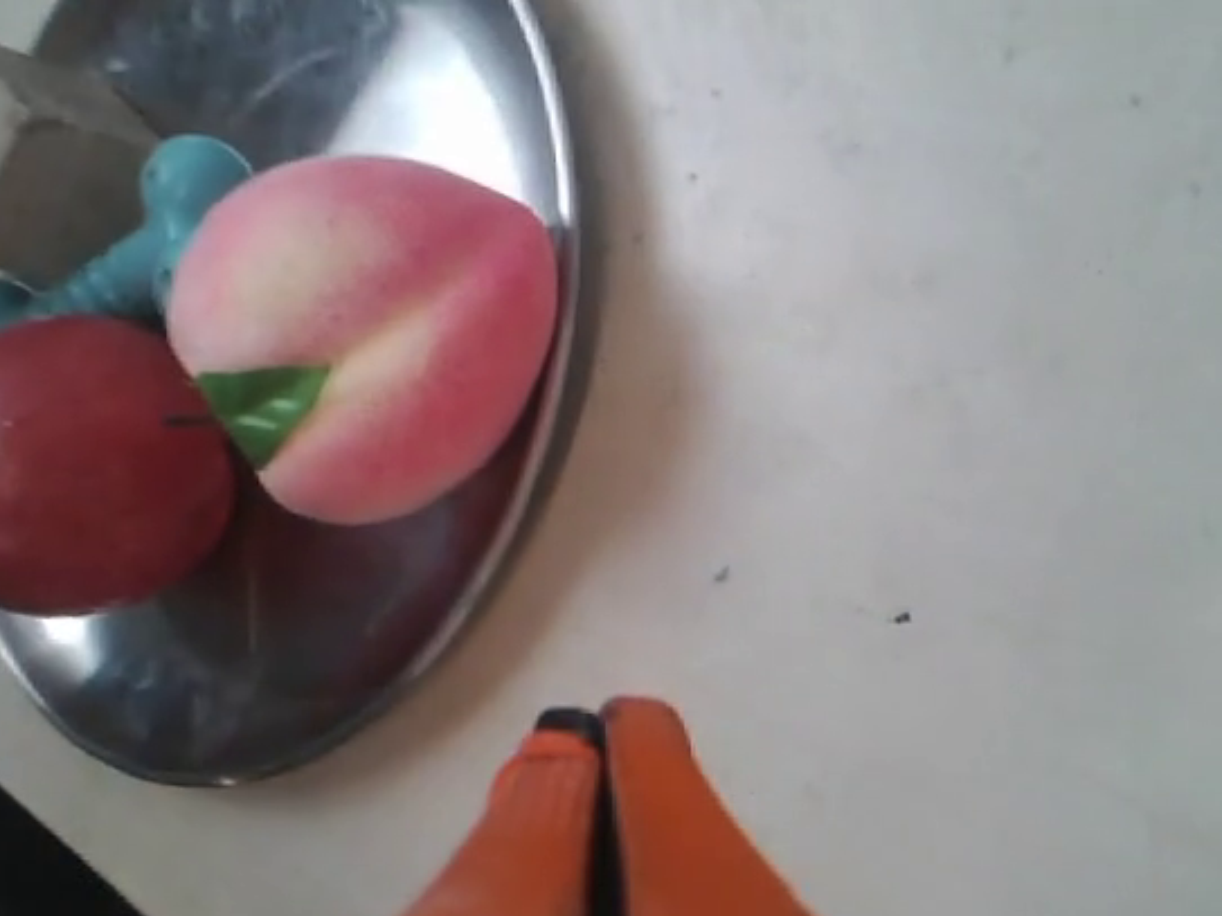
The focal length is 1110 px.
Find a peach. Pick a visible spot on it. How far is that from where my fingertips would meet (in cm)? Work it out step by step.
Where the fingertips would meet: pixel (604, 790), depth: about 12.0 cm
Peach: pixel (379, 291), depth: about 19.7 cm
Ahead = object depth - fingertip depth = 19.7 - 12.0 = 7.7 cm
Right of the fingertips: about -4.0 cm
Down from the fingertips: about -6.8 cm
Total distance = sqrt(ahead^2 + right^2 + down^2) = sqrt(7.7^2 + (-4.0)^2 + (-6.8)^2) = 11.0 cm
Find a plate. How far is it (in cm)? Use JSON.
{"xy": [235, 676], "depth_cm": 28.7}
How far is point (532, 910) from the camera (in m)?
0.078
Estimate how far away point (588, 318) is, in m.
0.253
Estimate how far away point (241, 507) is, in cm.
29.2
